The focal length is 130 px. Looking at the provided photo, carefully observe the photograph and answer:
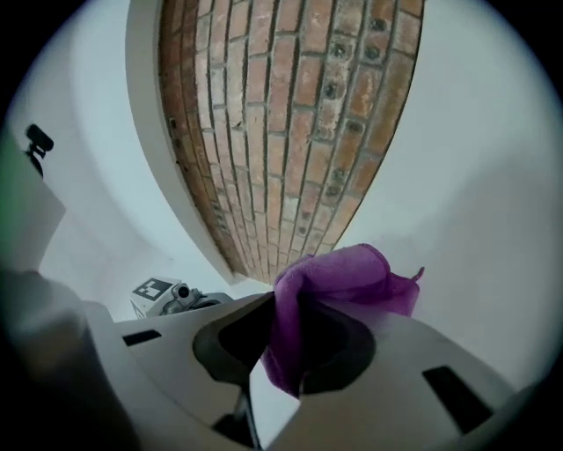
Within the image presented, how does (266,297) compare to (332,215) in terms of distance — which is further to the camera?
(332,215)

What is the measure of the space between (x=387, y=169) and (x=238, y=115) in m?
0.389

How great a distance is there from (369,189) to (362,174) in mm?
46

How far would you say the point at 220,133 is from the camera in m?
0.328

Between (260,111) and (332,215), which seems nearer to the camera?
(260,111)

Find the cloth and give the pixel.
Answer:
(343, 277)

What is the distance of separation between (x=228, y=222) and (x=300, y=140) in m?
0.522

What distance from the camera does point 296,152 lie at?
317 mm

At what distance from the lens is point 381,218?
23.7 centimetres

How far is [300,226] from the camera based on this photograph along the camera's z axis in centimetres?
51.3

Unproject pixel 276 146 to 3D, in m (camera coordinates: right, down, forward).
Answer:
(-0.022, -0.218, 0.320)

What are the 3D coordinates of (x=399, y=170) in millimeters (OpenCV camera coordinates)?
(214, -108, 189)

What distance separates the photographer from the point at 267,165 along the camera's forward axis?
368 mm

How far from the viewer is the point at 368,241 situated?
0.893 ft

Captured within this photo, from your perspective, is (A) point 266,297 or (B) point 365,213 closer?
(A) point 266,297

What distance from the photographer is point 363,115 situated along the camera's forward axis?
0.676 ft

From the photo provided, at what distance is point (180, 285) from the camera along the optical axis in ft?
0.555

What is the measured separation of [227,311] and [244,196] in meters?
0.473
